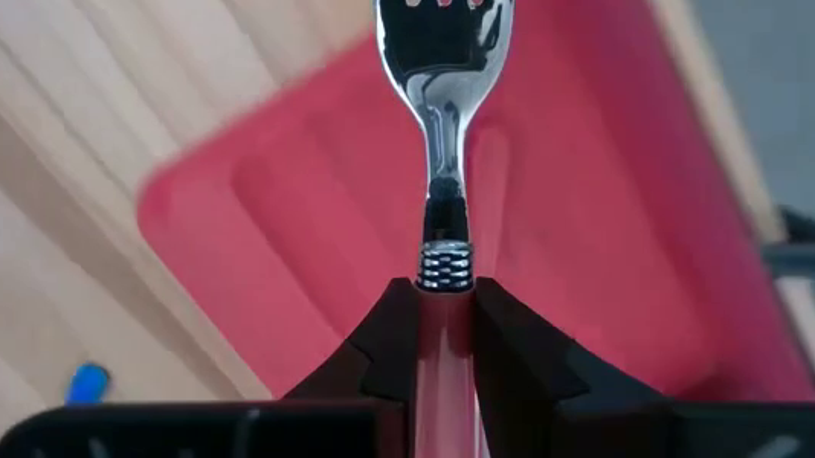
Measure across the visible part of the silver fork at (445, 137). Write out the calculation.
Real span ~ 5.6 cm
Opposite edges: (445, 5), (445, 290)
Span in pixels = 290 - 5 = 285 px
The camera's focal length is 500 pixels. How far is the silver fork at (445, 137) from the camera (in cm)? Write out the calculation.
Distance = focal length * real span / span in pixels = 500 * 5.6 / 285 = 9.8 cm
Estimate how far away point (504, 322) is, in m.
0.083
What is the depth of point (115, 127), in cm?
22.9
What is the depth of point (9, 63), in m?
0.220
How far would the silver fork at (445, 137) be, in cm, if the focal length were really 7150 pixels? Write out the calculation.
Distance = focal length * real span / span in pixels = 7150 * 5.6 / 285 = 140.5 cm
